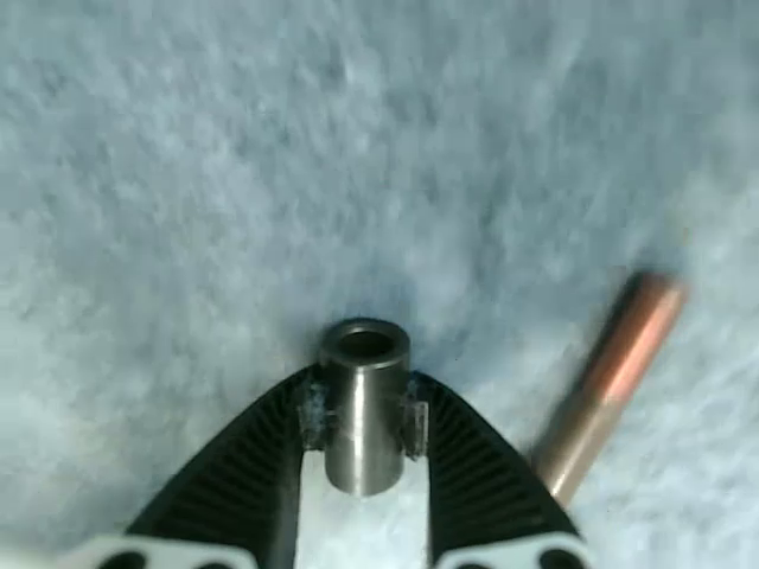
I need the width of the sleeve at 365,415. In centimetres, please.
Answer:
1.7 cm.
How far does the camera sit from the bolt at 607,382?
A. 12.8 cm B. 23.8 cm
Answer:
A
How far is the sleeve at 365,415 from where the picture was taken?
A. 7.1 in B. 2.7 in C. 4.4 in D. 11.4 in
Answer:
C
